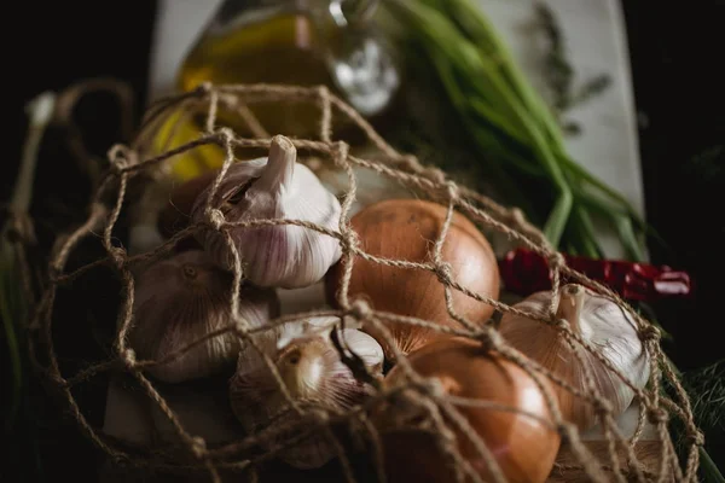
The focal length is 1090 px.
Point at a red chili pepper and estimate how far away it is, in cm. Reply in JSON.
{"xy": [601, 271], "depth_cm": 50.6}
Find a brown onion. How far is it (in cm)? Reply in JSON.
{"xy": [418, 284], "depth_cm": 44.7}
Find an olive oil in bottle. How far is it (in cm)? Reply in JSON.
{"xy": [264, 65], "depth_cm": 57.1}
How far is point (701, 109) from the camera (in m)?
0.622
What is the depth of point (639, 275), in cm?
50.4
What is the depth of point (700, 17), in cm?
66.5
